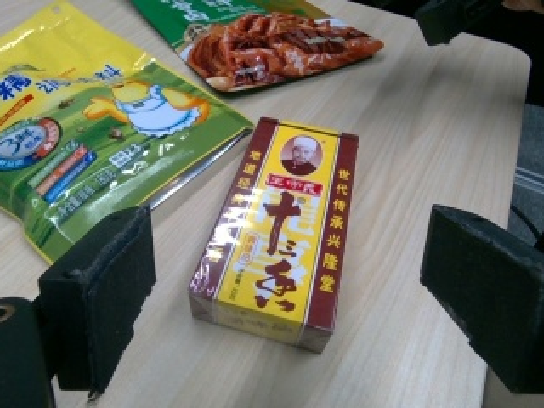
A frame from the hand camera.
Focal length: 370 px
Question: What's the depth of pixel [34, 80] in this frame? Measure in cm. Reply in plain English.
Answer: Maybe 22.9 centimeters.

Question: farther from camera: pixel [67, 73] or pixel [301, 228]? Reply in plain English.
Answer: The farther one is pixel [67, 73].

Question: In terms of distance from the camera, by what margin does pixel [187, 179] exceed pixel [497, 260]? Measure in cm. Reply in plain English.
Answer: About 13.8 centimeters.

